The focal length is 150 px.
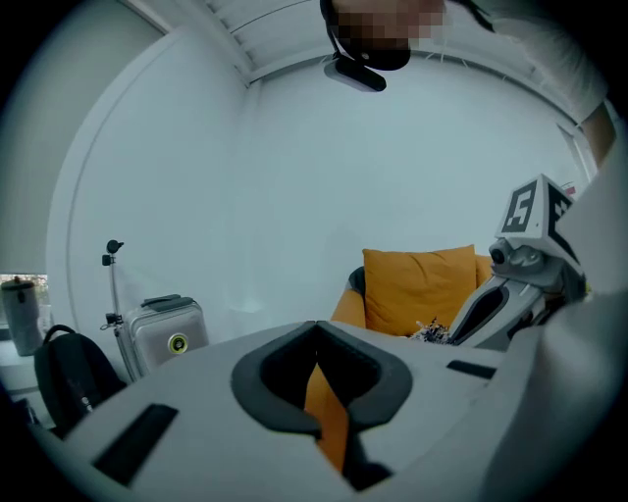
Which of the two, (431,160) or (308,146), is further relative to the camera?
(308,146)

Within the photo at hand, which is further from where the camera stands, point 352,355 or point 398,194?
point 398,194

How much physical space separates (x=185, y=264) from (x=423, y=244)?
128.3 cm

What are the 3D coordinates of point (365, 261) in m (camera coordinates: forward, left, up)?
(0.619, -0.220, -0.045)

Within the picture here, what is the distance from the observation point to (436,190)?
2.135ft

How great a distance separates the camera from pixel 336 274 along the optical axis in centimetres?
80.3

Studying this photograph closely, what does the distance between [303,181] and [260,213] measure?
35.0cm

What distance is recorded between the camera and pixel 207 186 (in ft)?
2.58

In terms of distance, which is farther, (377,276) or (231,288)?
(231,288)

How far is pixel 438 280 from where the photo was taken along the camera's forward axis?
1.544 ft

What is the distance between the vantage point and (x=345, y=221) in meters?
0.80

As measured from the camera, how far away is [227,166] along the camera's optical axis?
36.65 inches

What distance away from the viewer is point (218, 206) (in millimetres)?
880

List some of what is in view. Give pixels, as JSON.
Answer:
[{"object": "silver suitcase", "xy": [166, 329]}]

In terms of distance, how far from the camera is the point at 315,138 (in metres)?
0.85

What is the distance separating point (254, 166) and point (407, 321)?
130.0cm

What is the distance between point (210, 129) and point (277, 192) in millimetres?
701

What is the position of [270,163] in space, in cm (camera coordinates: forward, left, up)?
(92.8, 31.0, 61.8)
